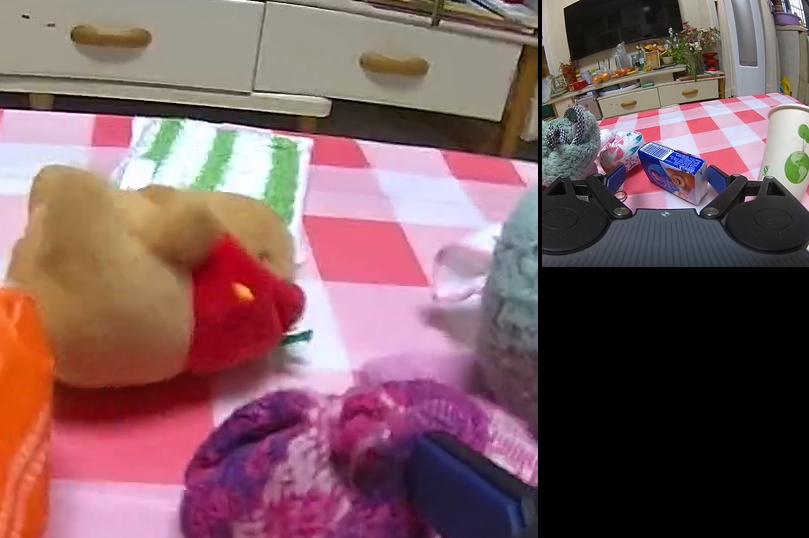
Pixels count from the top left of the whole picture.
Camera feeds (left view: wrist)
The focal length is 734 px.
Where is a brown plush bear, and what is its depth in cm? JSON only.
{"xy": [152, 277], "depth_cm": 19.9}
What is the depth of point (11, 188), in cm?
33.1
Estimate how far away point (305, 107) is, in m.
1.276
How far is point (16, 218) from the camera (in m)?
0.311
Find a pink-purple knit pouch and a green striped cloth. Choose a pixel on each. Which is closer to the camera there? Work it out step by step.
Pink-purple knit pouch: pixel (329, 501), depth ≈ 14.3 cm
Green striped cloth: pixel (222, 168), depth ≈ 31.9 cm
Comparison: 14.3 < 31.9
Closer to the camera: pink-purple knit pouch
